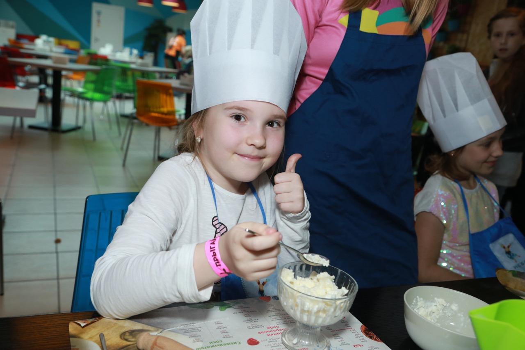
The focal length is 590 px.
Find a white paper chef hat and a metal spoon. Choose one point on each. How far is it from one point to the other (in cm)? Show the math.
White paper chef hat: at (457, 101), depth ≈ 143.8 cm
Metal spoon: at (292, 250), depth ≈ 80.2 cm
Gap in the image plane ≈ 51.6 cm
Depth gap = 143.8 - 80.2 = 63.6 cm
Straight-line distance = sqrt(gap in the image plane^2 + depth gap^2) = sqrt(51.6^2 + 63.6^2) = 81.9 cm
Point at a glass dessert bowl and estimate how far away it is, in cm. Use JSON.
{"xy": [313, 302], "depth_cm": 74.8}
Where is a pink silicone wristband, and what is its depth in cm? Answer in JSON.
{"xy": [215, 257], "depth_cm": 78.2}
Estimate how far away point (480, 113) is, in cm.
145.9
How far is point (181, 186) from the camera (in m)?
1.03
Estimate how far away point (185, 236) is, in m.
1.05
